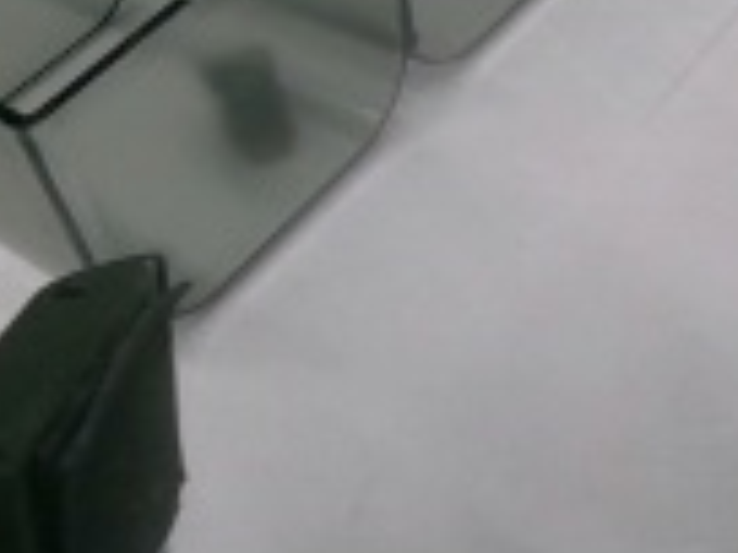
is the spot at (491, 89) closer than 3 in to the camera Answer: nope
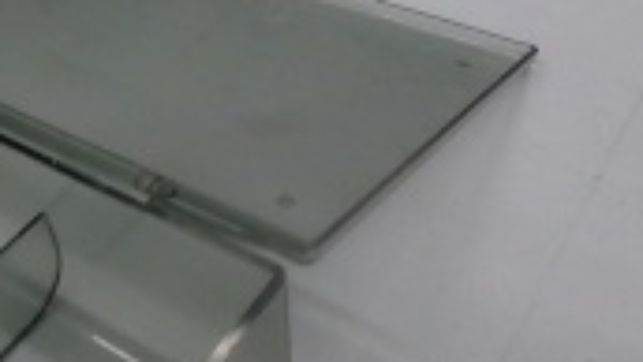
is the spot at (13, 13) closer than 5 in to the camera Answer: nope
